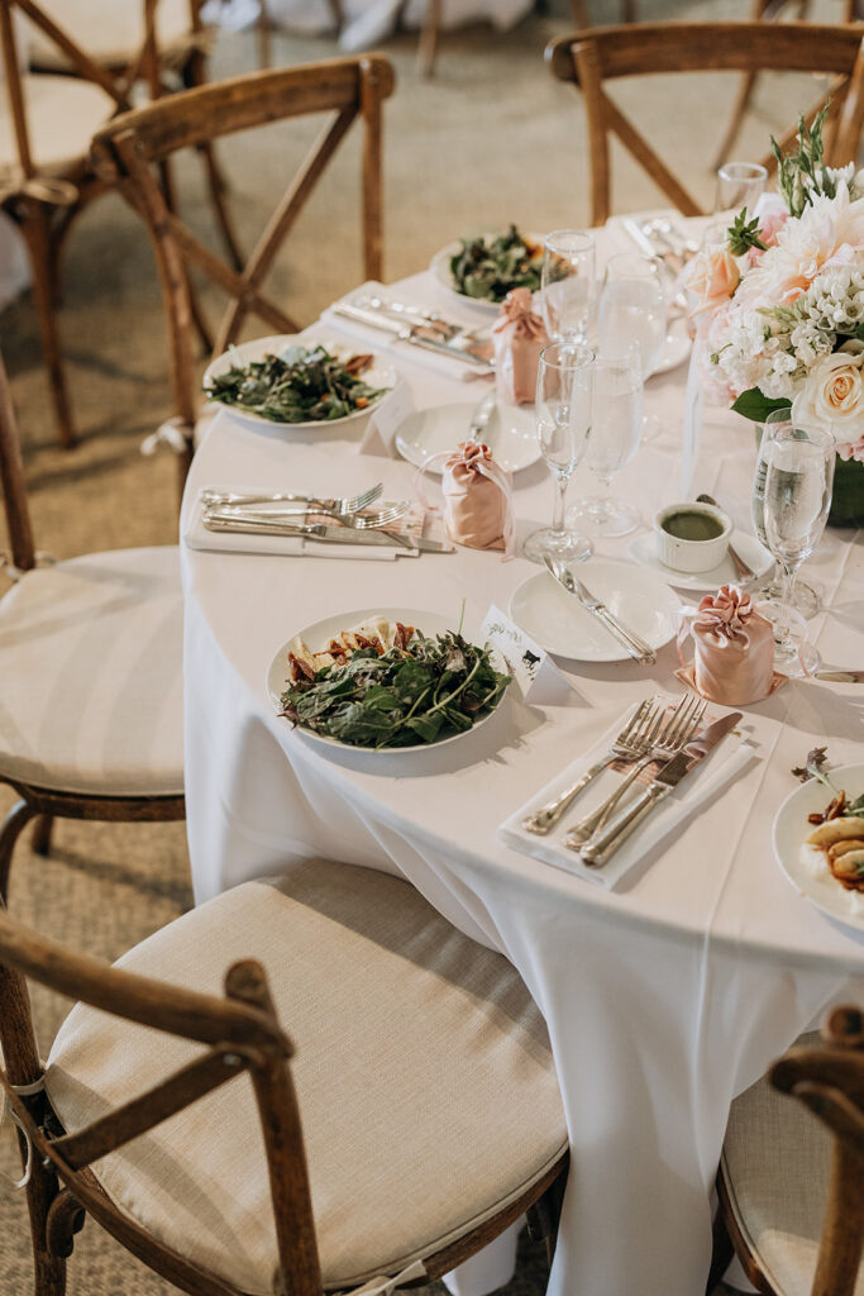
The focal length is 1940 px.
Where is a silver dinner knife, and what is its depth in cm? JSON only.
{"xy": [323, 533], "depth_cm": 194.4}
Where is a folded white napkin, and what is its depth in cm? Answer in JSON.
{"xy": [601, 789], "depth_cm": 165.9}
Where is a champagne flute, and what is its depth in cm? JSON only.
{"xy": [796, 524], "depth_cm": 171.5}
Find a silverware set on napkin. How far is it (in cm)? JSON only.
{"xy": [310, 517], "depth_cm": 197.1}
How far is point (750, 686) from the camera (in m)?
1.72
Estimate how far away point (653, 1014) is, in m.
1.61
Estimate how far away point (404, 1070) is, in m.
1.74
